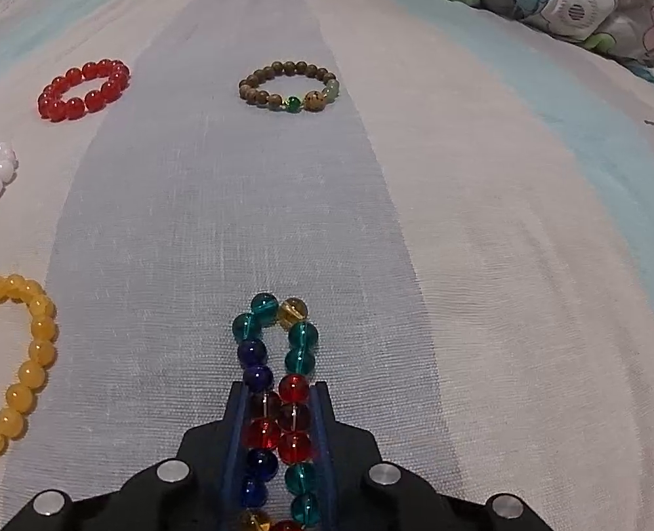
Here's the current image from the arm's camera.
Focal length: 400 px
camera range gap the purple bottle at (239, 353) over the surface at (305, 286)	No purple bottle in this image.
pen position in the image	No pen in view.
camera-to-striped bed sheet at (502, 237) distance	17.3 cm.
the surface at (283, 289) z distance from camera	14.3 cm.
